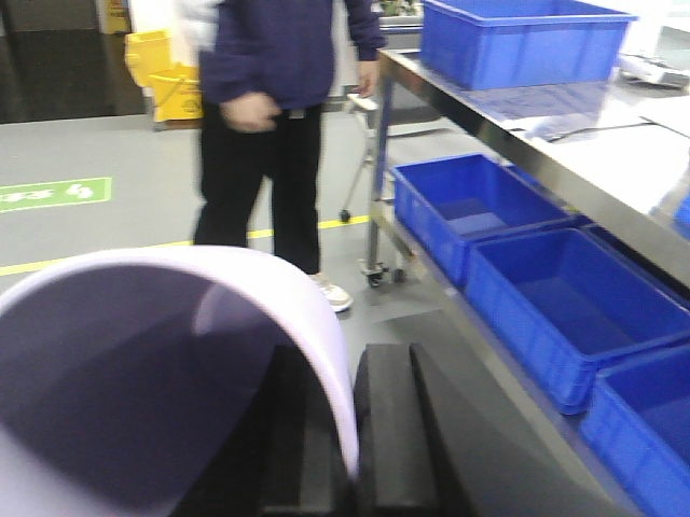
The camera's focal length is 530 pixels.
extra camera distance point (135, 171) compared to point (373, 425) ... 279.3cm
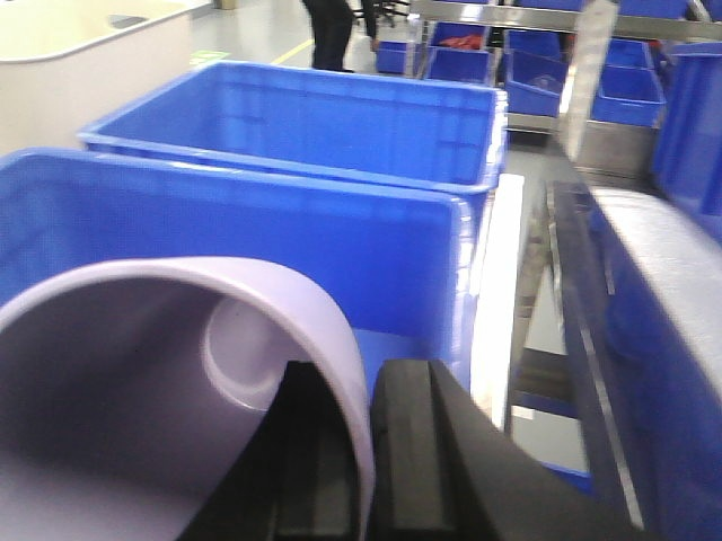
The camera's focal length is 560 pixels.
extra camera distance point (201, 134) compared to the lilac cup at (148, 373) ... 62.3cm
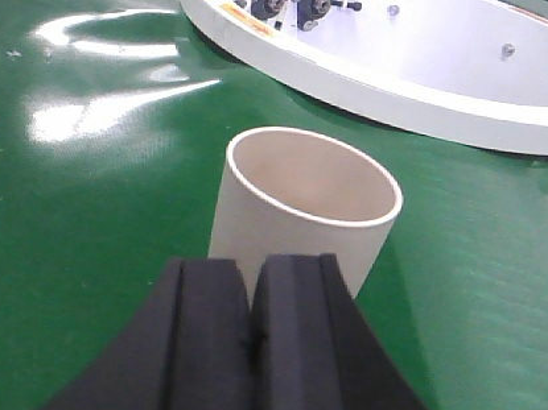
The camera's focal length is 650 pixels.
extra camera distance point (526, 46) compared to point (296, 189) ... 71.1cm
